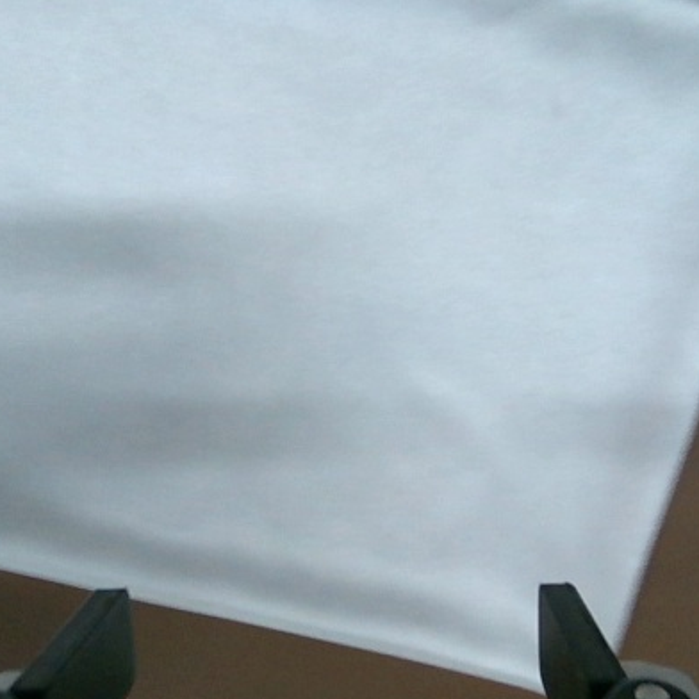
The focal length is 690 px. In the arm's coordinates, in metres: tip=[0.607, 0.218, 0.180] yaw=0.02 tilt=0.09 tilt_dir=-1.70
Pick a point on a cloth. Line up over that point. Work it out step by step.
Cloth: at (279, 268)
Going straight down, the gripper lands at: (362, 393)
Gap right in the image ≈ -0.038 m
Gap up in the image ≈ 0.061 m
Image right, in the arm's axes = (cos(yaw), sin(yaw)) = (cos(0.02), sin(0.02)) = (1.000, 0.020)
Image up, in the arm's axes = (-sin(yaw), cos(yaw)) = (-0.020, 1.000)
Move = gap right * image right + gap up * image up = -0.038 * (1.000, 0.020) + 0.061 * (-0.020, 1.000) = (-0.039, 0.060) m
Goal = tip + move = (0.607, 0.218) + (-0.039, 0.060) = (0.568, 0.278) m
Length of the move = sqrt((-0.039)^2 + 0.060^2) = 0.072 m
Already lined up (within 0.02 m)? 0.072 >= 0.02, so no
